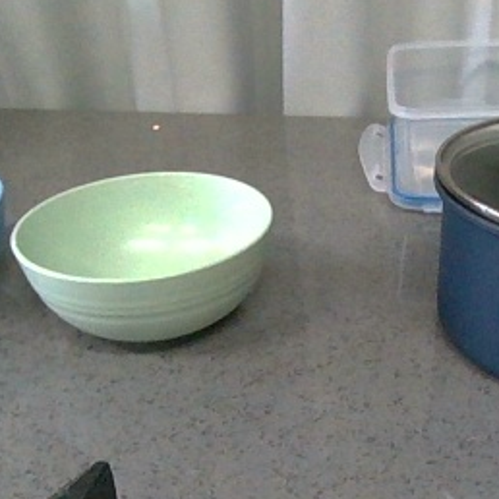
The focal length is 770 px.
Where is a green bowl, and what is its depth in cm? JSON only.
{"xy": [147, 254], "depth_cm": 47.1}
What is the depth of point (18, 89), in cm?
77.8
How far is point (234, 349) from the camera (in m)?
0.408
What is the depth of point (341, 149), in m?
0.670
